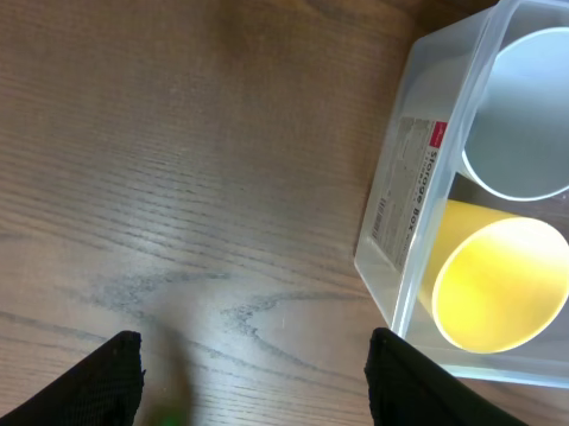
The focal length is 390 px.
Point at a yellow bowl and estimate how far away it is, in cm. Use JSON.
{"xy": [498, 277], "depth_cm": 22.5}
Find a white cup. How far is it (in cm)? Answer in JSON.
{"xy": [548, 121], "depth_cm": 21.0}
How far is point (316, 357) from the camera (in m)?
0.311
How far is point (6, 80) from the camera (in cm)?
23.5
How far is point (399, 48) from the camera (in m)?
0.244
